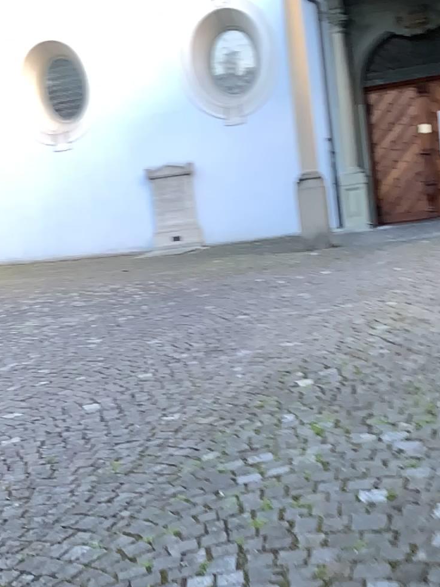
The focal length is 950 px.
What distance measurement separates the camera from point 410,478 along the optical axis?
3.39 m

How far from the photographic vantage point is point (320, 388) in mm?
4926

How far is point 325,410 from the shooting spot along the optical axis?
4.47 meters

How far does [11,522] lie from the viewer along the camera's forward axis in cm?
366

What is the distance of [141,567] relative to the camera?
3.00 meters

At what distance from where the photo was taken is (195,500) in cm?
354

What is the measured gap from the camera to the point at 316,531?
3037mm
